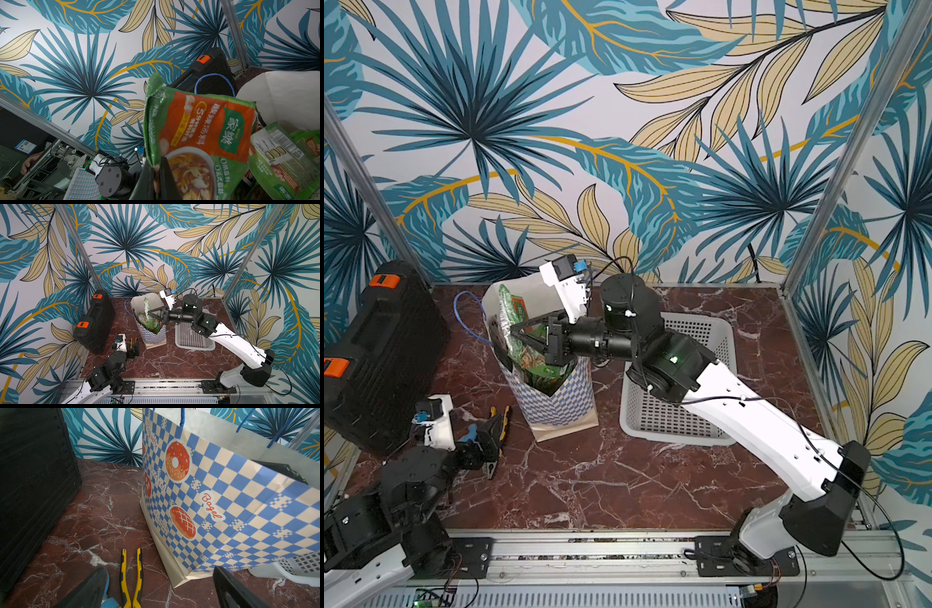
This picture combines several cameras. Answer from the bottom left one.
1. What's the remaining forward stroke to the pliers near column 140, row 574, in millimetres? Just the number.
102
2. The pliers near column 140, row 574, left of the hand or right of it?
left
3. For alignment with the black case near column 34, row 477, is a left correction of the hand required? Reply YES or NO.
YES
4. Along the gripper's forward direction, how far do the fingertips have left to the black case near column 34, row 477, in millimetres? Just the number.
156
